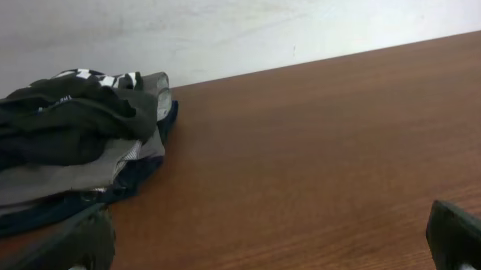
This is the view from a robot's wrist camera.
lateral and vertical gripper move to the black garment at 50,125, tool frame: Left: 224 millimetres, down: 89 millimetres
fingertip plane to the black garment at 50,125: 211 millimetres
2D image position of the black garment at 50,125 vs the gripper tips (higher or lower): Higher
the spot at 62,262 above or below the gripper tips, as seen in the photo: Below
